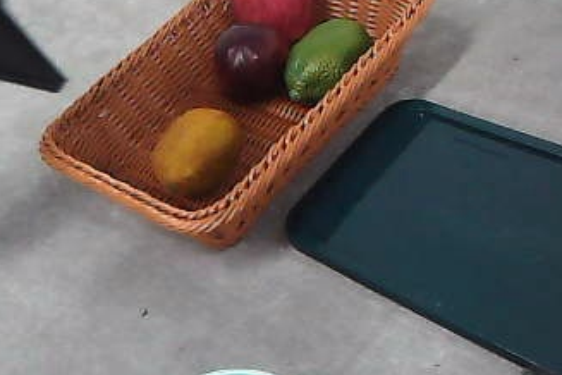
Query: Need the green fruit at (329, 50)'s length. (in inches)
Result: I'd say 2.8 in.
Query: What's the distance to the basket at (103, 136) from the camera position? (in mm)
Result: I'd say 618 mm.
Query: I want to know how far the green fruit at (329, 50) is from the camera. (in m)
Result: Somewhere near 0.576 m.
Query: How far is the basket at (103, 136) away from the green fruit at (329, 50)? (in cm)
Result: approx 18.9 cm
